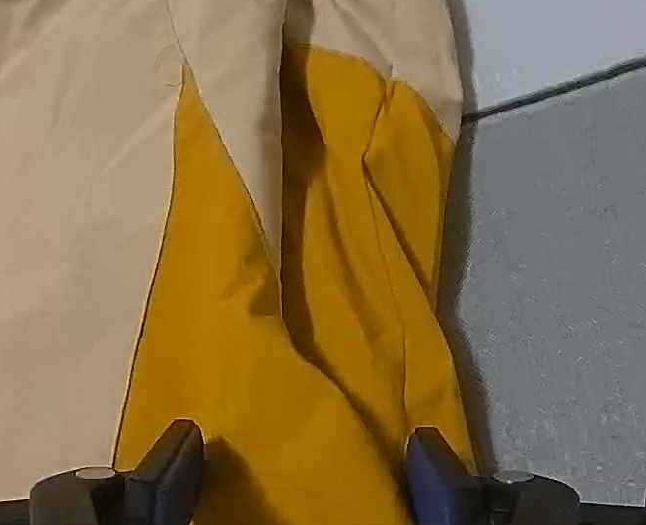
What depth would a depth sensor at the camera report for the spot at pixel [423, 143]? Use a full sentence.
The camera sees the spot at pixel [423, 143] at a depth of 218 mm.
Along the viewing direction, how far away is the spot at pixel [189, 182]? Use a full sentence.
From the lens, the spot at pixel [189, 182] is about 200 mm away.
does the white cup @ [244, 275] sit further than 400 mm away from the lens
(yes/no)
I can't answer that: there isn't a white cup in the photo.
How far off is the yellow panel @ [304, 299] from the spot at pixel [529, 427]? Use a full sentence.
The real-world distance between the spot at pixel [529, 427] and the yellow panel @ [304, 299] is approximately 73 mm.
